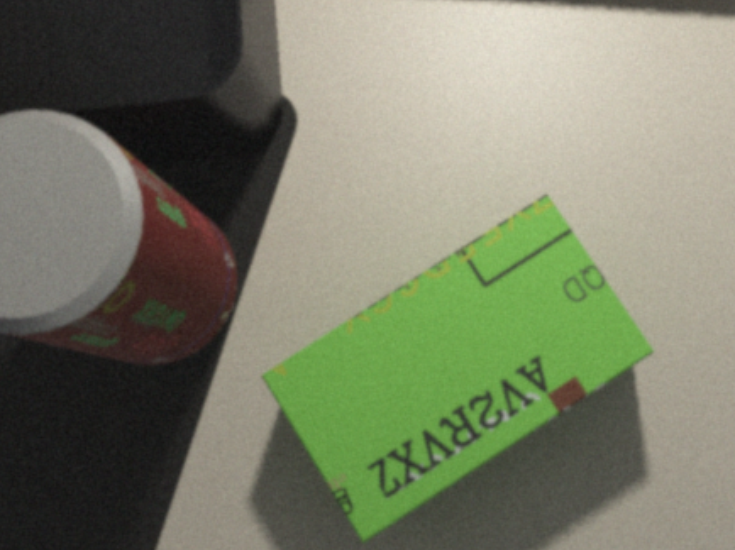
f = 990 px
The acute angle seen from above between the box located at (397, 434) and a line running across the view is 32°.
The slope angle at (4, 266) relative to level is 0°.
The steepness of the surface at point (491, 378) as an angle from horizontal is 0°.
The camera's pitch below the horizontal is 78°.
